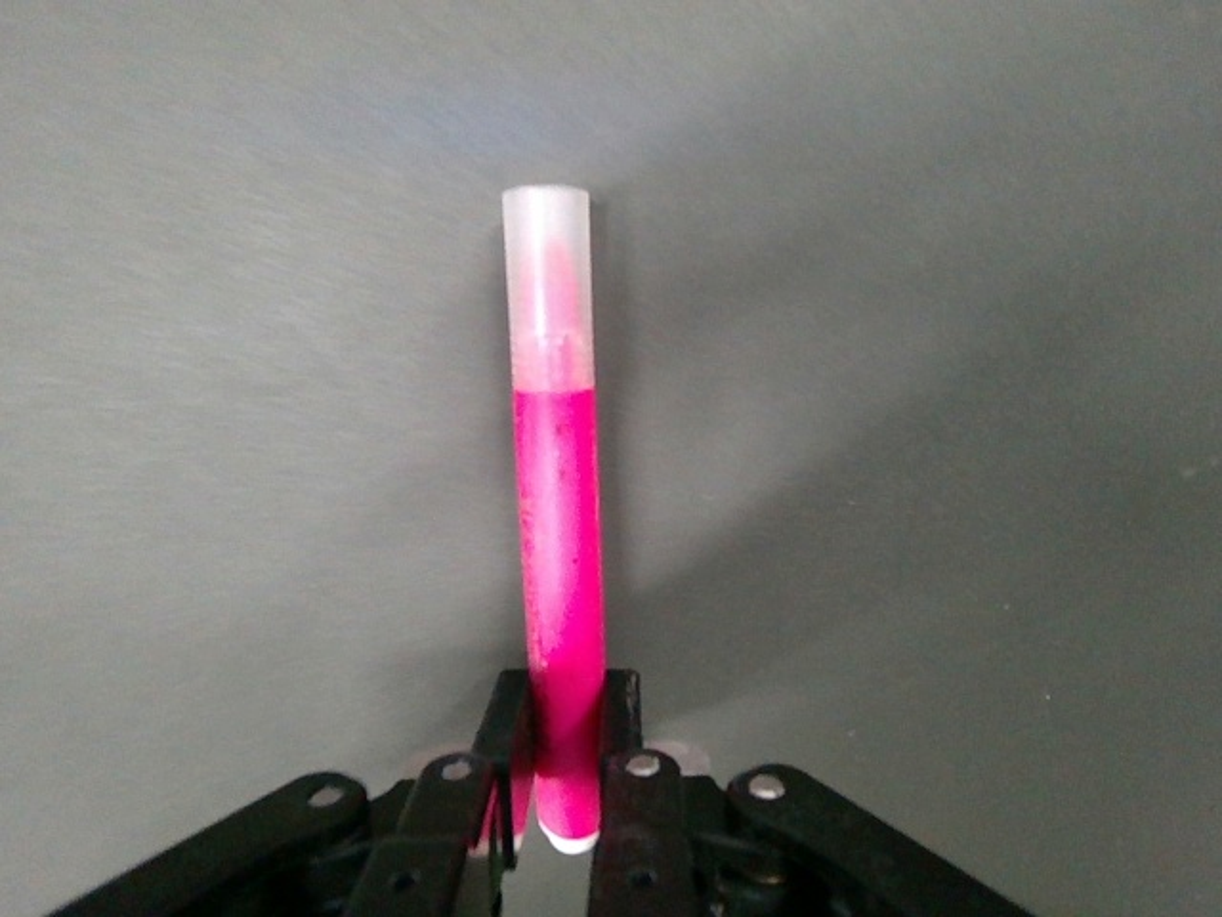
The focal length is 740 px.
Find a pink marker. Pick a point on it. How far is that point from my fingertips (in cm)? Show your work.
Where the fingertips would meet: at (570, 746), depth ≈ 16.4 cm
Pink marker: at (545, 218), depth ≈ 12.4 cm
Ahead = object depth - fingertip depth = 12.4 - 16.4 = -4.0 cm
Right of the fingertips ≈ -0.2 cm
Down from the fingertips ≈ -10.4 cm
Total distance = √(ahead² + right² + down²) = √((-4.0)² + (-0.2)² + (-10.4)²) = 11.1 cm
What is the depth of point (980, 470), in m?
0.162
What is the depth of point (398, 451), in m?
0.153
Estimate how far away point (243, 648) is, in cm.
16.2
